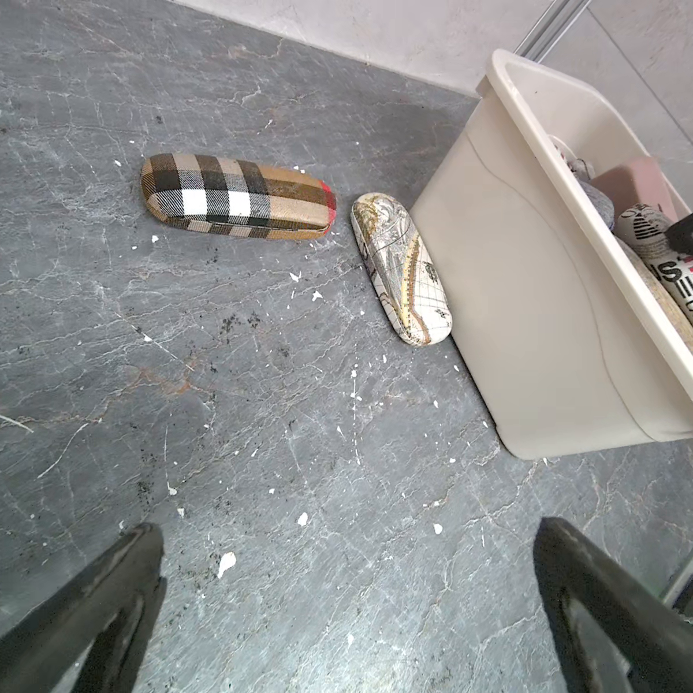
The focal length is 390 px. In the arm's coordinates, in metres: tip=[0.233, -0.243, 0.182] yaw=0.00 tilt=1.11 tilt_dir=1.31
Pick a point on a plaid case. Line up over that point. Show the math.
Plaid case: at (204, 193)
Spot straight below the gripper: (216, 579)
Gap right in the picture ≈ -0.058 m
Gap up in the picture ≈ 0.226 m
Picture right, in the arm's axes = (cos(yaw), sin(yaw)) = (cos(0.00), sin(0.00)) = (1.000, 0.000)
Picture up, in the arm's axes = (-sin(yaw), cos(yaw)) = (0.000, 1.000)
Move = gap right * picture right + gap up * picture up = -0.058 * (1.000, 0.000) + 0.226 * (0.000, 1.000) = (-0.058, 0.226) m
New position = tip + move = (0.233, -0.243) + (-0.058, 0.226) = (0.175, -0.017) m
Length of the move = sqrt((-0.058)^2 + 0.226^2) = 0.233 m
Lined up already (within 0.02 m)? 0.233 >= 0.02, so no
